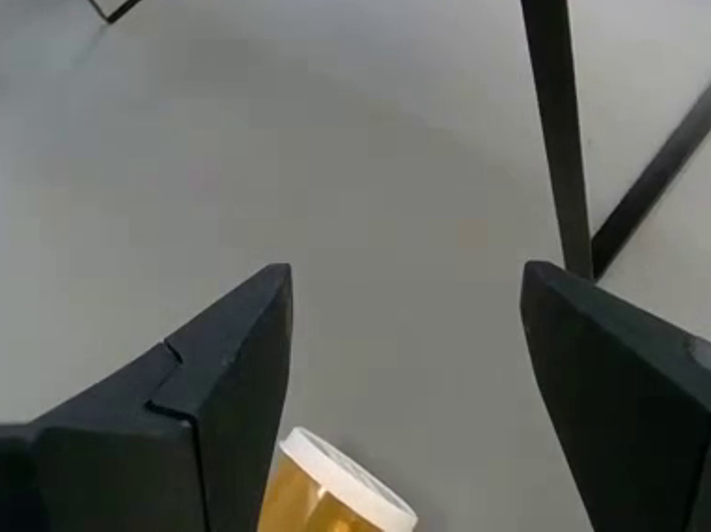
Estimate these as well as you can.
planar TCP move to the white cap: left by 0.5 inches, down by 3.2 inches
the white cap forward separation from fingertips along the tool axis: 1.4 inches
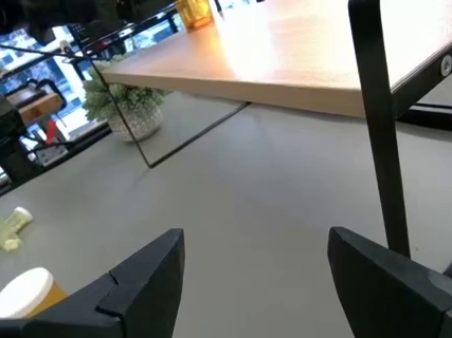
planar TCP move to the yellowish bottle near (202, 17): left by 1.9 inches, up by 4.1 inches
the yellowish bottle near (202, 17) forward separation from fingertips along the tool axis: 14.7 inches
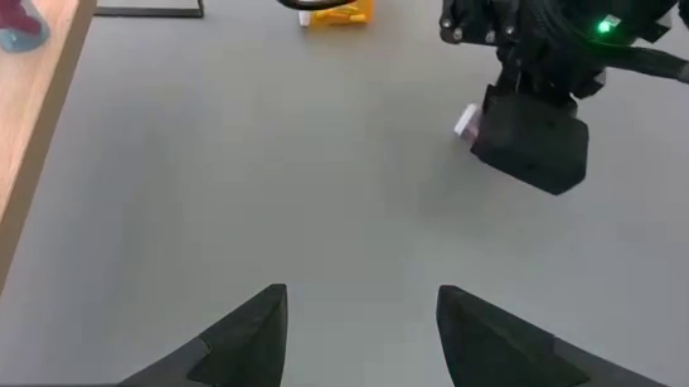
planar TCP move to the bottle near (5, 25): left by 5.9 inches, up by 3.1 inches
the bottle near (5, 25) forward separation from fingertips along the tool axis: 3.8 inches
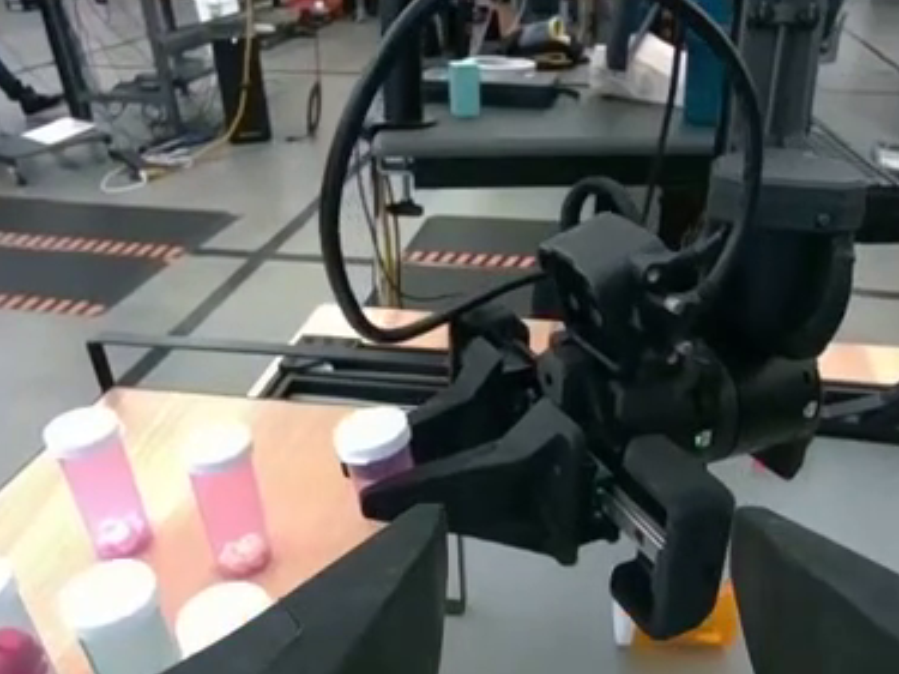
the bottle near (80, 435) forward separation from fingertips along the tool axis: 7.2 inches
